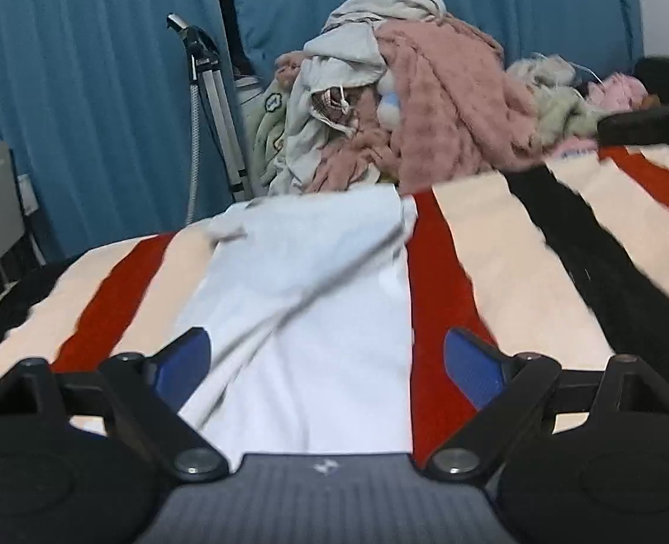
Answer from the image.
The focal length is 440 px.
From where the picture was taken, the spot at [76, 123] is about 1.463m away.
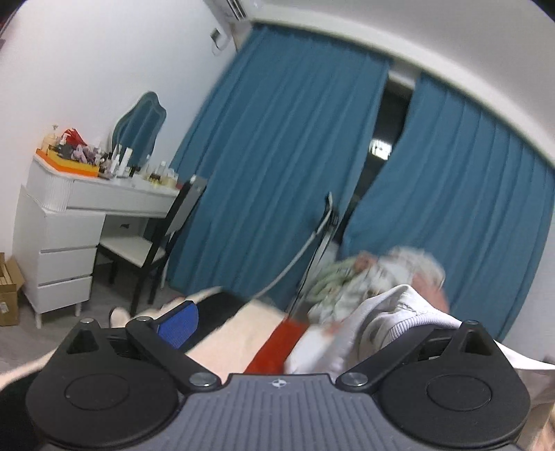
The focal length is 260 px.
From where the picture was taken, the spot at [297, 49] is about 1.669m away.
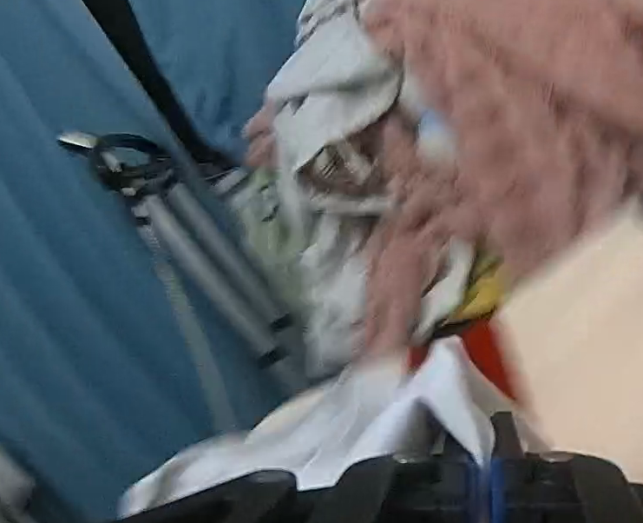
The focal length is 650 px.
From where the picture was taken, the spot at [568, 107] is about 0.799m away.
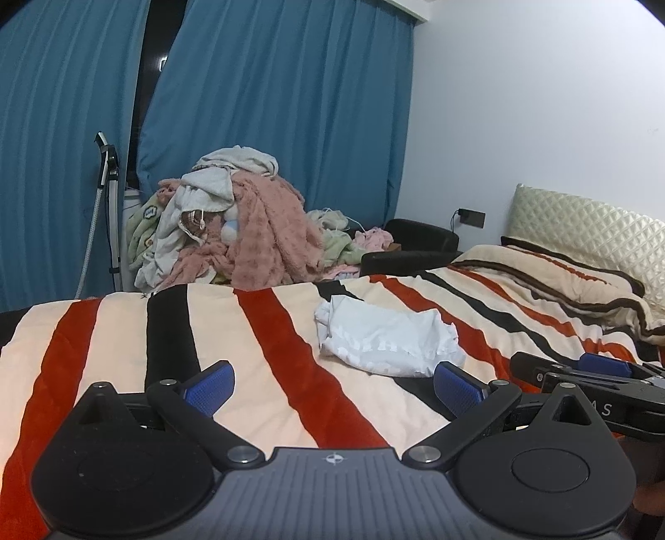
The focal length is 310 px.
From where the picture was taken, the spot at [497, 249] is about 1.146m away.
